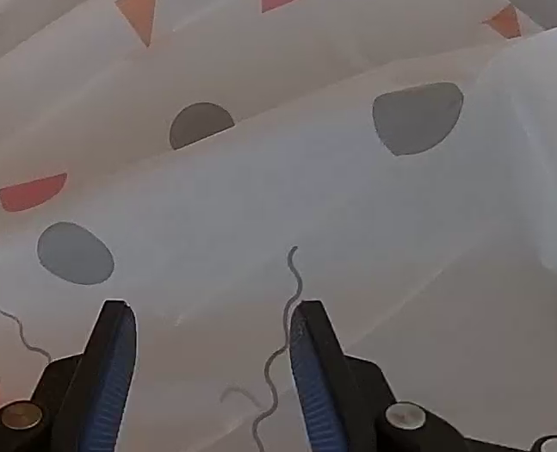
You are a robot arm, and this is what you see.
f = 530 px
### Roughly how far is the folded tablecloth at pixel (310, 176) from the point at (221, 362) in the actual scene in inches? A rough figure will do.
3 inches

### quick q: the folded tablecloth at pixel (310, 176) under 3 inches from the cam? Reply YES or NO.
NO

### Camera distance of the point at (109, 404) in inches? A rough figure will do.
4 inches

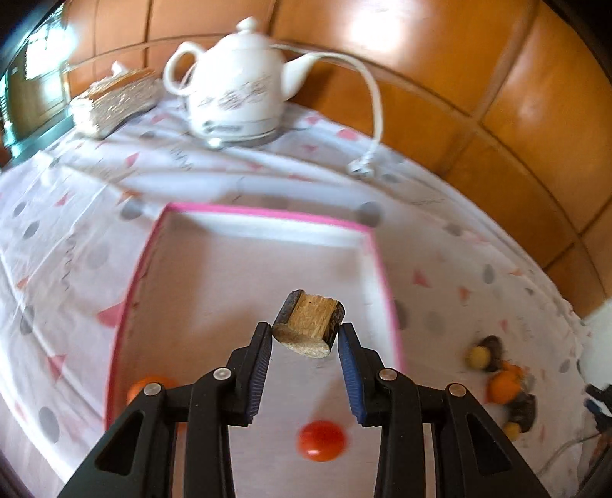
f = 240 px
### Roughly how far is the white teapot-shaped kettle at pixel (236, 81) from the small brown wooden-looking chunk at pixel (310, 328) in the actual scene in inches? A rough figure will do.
12 inches

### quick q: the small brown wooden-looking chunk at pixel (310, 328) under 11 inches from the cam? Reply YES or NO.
YES

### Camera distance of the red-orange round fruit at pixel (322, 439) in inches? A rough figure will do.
4 inches

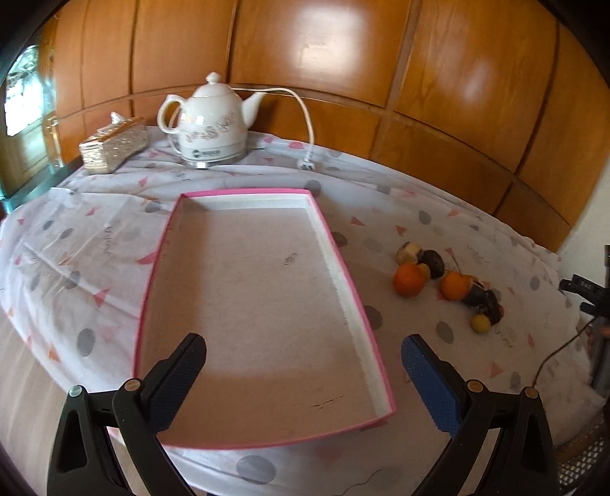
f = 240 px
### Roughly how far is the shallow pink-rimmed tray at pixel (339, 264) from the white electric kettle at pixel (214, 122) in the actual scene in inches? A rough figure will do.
14 inches

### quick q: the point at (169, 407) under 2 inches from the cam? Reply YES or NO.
NO

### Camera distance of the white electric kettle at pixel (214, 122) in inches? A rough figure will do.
14 inches

